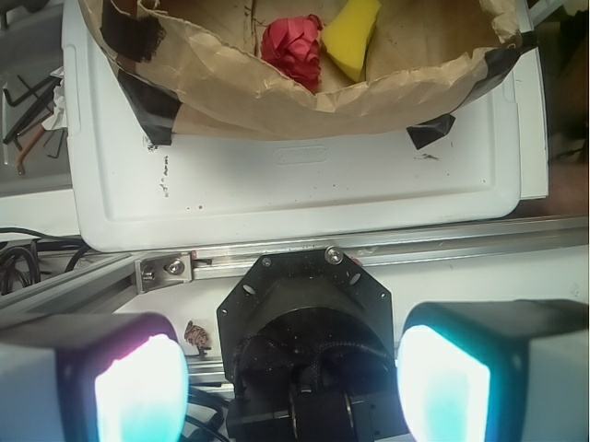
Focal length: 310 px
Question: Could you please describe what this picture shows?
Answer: A brown paper container with a crumpled red object and a yellow object inside sits on a white plastic surface, with metal rails and a black mount below and two glowing gripper fingers at the bottom.

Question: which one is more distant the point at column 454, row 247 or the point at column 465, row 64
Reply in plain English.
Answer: Measured from the camera, the farther of the point at column 454, row 247 and the point at column 465, row 64 is the point at column 454, row 247.

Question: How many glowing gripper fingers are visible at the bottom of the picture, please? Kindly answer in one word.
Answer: Two

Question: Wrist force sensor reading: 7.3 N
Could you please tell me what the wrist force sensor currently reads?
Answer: 7.3 N

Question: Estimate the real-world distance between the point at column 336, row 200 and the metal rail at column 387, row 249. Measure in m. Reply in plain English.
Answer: The point at column 336, row 200 and the metal rail at column 387, row 249 are 0.067 meters apart.

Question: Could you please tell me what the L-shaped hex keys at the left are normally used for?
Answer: Turning hex-socket screws

